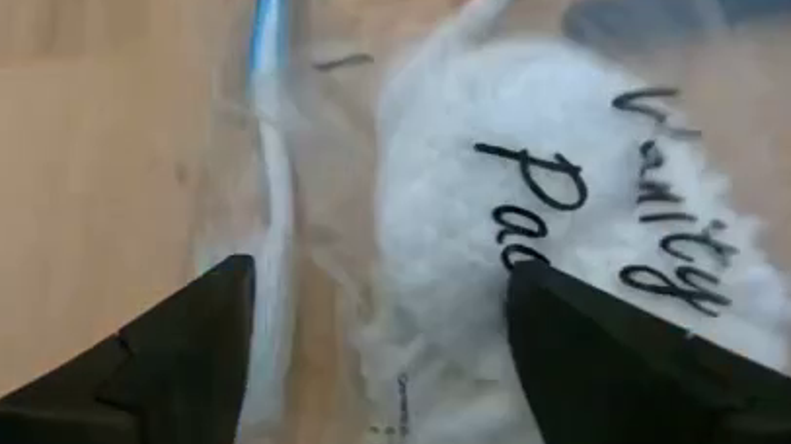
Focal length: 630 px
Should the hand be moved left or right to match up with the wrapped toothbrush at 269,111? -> Left
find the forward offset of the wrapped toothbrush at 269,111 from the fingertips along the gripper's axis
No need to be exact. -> 5 cm
